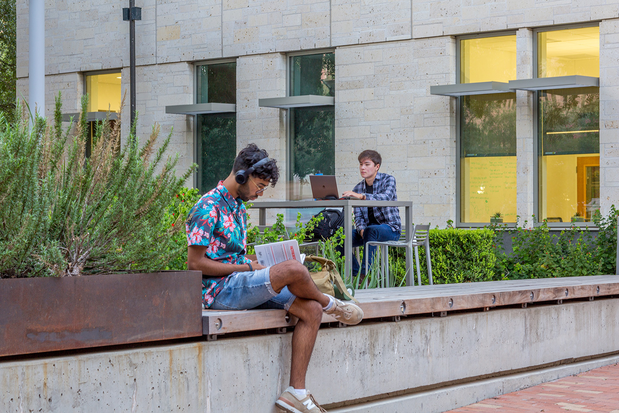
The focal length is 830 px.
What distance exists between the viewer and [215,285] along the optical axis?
4.62m

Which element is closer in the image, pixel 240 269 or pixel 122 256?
pixel 122 256

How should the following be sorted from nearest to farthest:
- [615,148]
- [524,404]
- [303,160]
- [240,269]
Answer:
[240,269] → [524,404] → [615,148] → [303,160]

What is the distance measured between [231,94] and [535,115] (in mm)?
6045

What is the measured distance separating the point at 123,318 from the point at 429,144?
10891 millimetres

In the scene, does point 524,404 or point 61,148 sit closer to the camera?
point 61,148

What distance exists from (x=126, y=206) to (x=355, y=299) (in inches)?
64.6

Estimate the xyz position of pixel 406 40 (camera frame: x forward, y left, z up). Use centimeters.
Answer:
(1440, -169, 288)

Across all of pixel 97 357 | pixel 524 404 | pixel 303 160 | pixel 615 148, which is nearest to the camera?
pixel 97 357

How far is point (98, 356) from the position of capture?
3.70m

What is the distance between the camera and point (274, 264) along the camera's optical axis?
4668mm

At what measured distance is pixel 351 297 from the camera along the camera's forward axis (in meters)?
4.86

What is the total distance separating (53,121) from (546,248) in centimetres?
853

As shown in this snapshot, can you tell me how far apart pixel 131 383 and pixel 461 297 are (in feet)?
8.62

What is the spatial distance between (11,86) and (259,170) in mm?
23029

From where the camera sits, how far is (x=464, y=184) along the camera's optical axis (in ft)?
46.6

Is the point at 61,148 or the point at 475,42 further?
the point at 475,42

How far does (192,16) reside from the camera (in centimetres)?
1653

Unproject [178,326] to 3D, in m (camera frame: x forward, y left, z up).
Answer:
(4.03, 0.64, -0.58)

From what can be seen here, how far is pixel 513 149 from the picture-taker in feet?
45.2

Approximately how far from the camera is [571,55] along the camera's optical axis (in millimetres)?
13344

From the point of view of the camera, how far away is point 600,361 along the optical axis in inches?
276

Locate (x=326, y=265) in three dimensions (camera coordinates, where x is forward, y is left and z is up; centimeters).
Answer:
(491, -10, -35)
